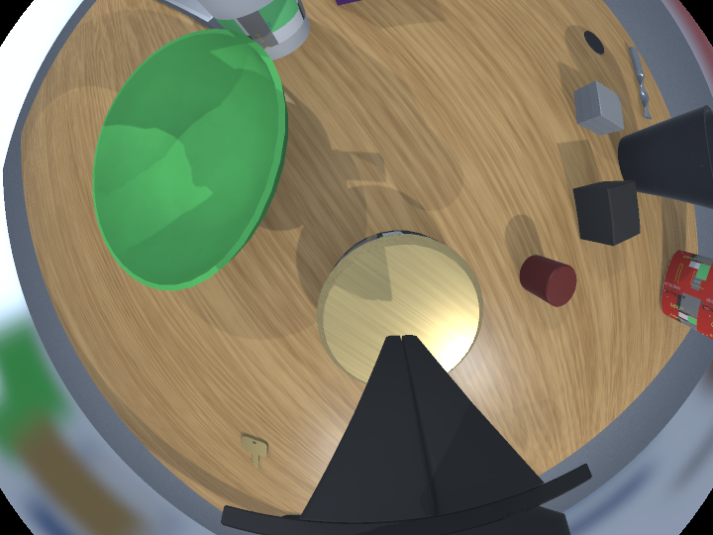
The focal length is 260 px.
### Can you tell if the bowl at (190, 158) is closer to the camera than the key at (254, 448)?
yes

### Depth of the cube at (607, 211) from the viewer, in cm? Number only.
10.2

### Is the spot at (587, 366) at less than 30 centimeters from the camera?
yes

